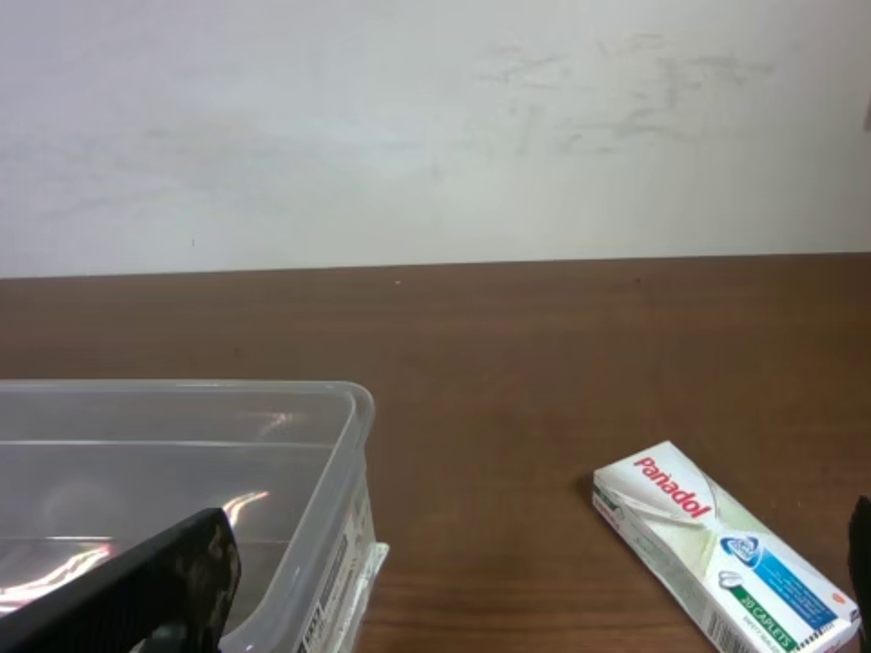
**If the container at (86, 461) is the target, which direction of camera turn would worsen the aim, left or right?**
right

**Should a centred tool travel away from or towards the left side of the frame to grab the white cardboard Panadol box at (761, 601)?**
away from

